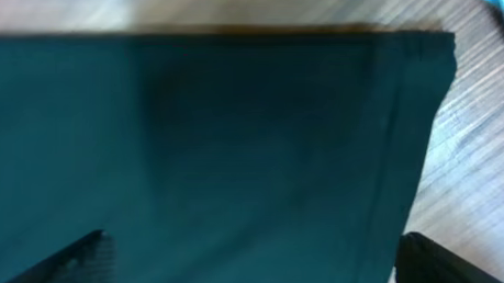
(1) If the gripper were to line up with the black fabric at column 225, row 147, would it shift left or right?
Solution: Left.
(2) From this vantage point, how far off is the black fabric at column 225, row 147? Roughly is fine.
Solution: 7 inches.
